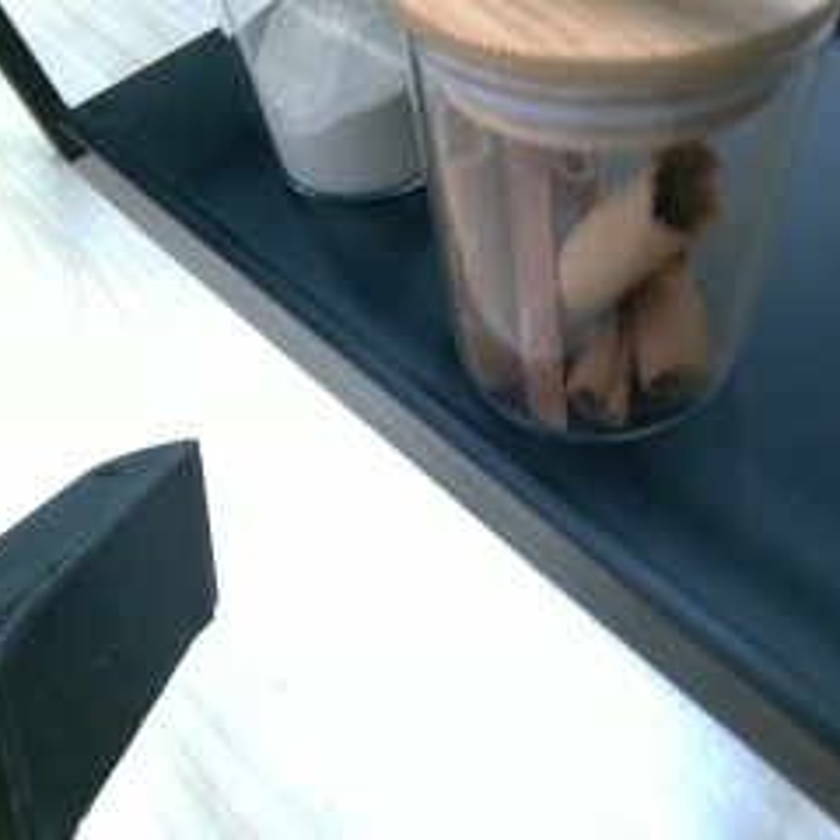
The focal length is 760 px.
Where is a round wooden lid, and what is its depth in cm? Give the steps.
Location: (572, 43)
Endpoints: (432, 43), (810, 43)
Apparent span = 810 - 432 = 378 px
True span ≈ 4.8 cm
Distance from the camera = focal length · true span / apparent span = 760 · 4.8 / 378 = 9.7 cm
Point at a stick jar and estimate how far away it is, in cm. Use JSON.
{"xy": [614, 110], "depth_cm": 9.6}
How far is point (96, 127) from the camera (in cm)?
24.0
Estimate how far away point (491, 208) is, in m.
0.119
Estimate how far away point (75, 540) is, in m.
0.068
